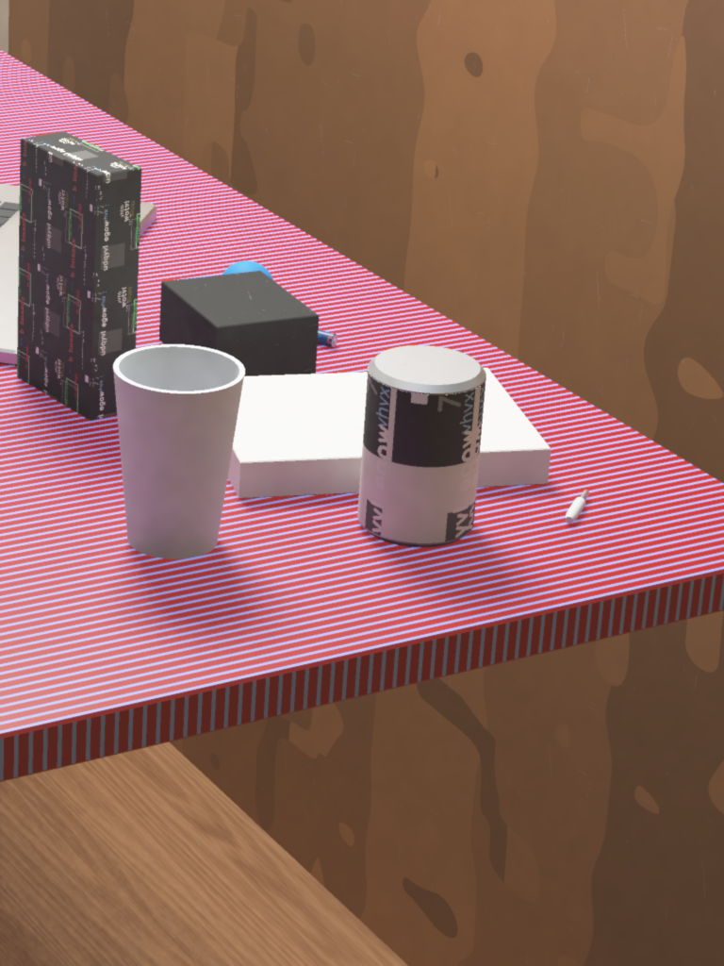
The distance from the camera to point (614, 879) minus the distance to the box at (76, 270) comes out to 0.73 metres.
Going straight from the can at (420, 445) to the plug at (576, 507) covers 0.14 metres.
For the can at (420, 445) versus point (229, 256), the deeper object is point (229, 256).
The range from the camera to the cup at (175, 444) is 1.70 metres.
